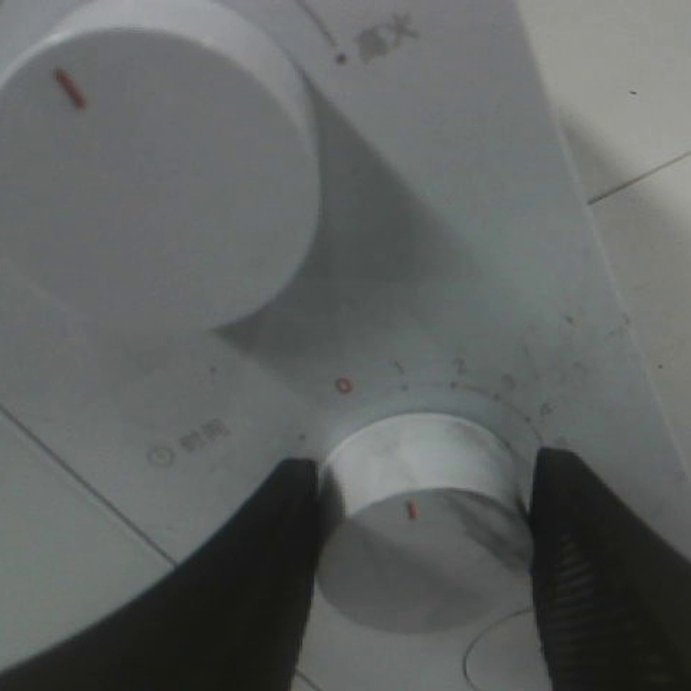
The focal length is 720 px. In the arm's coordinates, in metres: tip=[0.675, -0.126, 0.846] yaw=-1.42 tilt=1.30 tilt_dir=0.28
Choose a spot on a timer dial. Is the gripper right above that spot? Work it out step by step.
Timer dial: pixel (416, 562)
Spot straight below the gripper: (420, 504)
Gap right in the picture ≈ -0.001 m
Gap up in the picture ≈ -0.010 m
Picture right, in the arm's axes = (cos(yaw), sin(yaw)) = (cos(-1.42), sin(-1.42)) = (0.150, -0.989)
Picture up, in the arm's axes = (-sin(yaw), cos(yaw)) = (0.989, 0.150)
Move = gap right · picture right + gap up · picture up = -0.001 · (0.150, -0.989) + (-0.010) · (0.989, 0.150) = (-0.010, -0.001) m
New position = tip + move = (0.675, -0.126) + (-0.010, -0.001) = (0.665, -0.127) m
Distance to move = √((-0.010)² + (-0.001)²) = 0.010 m
Lined up (within 0.02 m)? 0.010 < 0.02, so yes
